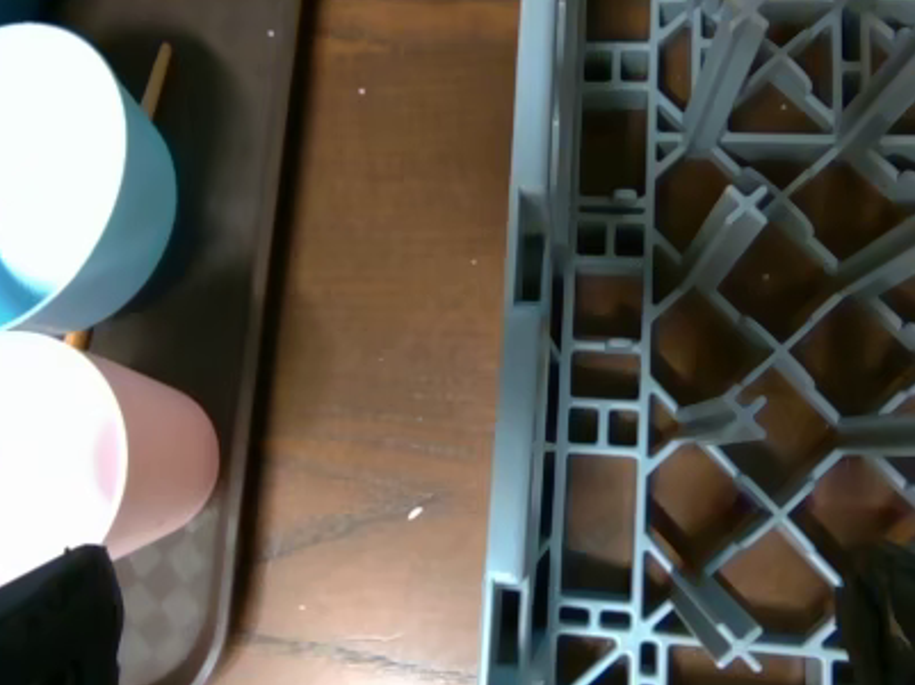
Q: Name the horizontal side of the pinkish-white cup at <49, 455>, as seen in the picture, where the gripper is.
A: right
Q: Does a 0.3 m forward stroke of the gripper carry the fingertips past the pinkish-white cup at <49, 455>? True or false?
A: true
